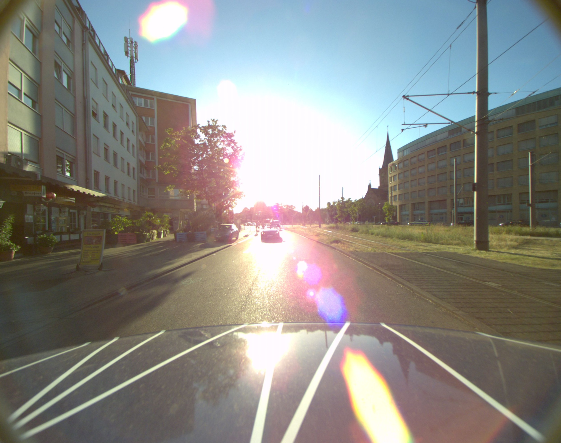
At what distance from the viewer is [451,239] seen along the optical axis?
40.9 feet

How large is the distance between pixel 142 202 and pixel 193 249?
72.2 feet

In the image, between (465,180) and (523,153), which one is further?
(465,180)

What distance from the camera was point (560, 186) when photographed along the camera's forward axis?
36.5m

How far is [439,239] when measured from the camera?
1252cm

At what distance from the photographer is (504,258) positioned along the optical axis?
7.77m

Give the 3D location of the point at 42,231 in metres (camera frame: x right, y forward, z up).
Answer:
(-12.86, 10.62, -0.41)

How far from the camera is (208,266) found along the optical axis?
802 centimetres

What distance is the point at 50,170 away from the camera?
1141cm

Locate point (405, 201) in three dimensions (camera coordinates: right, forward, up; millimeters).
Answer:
(39777, 63256, 6961)

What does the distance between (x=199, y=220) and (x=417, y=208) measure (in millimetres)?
70434

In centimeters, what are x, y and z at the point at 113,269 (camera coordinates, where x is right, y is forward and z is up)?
(-649, 763, -176)

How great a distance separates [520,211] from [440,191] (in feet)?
49.0

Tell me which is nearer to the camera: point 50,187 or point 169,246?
point 50,187

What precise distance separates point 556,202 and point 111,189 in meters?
70.5

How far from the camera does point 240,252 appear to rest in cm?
1121

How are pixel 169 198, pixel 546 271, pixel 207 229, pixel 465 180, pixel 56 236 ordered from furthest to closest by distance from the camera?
1. pixel 465 180
2. pixel 169 198
3. pixel 207 229
4. pixel 56 236
5. pixel 546 271

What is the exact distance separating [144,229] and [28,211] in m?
6.51

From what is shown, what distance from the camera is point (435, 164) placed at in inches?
2108

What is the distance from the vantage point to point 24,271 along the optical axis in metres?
7.24

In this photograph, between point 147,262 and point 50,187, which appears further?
point 50,187

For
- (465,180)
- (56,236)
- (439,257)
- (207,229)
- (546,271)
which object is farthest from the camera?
(465,180)

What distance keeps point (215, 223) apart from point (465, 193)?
58.1 meters
